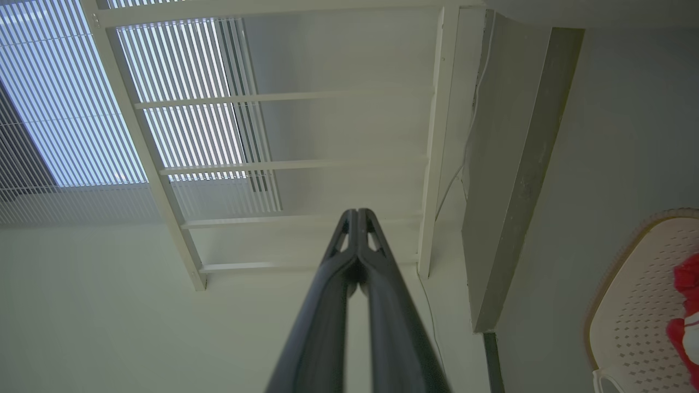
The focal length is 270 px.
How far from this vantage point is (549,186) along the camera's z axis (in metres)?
0.609

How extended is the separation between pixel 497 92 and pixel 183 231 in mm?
1000

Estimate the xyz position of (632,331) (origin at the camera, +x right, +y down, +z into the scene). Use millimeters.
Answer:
(391, 186, 346)

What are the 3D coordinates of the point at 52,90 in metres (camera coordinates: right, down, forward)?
(-1.076, -0.382, 0.911)

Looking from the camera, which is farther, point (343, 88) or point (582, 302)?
point (343, 88)

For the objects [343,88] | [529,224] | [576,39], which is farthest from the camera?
[343,88]

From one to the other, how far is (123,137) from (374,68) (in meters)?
0.978

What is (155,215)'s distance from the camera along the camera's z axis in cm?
112.7

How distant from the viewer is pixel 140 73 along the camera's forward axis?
28.30 inches

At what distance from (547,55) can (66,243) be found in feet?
5.673

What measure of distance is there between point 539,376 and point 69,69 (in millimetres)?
1740

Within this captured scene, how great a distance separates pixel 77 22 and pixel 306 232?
3.349ft

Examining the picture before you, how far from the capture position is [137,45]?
70.3 centimetres

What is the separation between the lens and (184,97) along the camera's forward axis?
30.54 inches

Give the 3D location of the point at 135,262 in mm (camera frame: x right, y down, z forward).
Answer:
(-831, 263, 1027)

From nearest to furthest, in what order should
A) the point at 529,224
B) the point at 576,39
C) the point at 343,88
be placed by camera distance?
the point at 576,39 → the point at 529,224 → the point at 343,88

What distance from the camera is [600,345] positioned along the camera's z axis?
0.360m

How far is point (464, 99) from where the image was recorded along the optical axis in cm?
84.6

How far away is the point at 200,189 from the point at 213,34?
57.6 centimetres

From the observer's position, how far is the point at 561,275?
0.585 m

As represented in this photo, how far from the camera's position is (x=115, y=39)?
607mm

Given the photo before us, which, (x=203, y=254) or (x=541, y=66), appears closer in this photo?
(x=541, y=66)

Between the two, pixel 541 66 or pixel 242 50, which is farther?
pixel 242 50
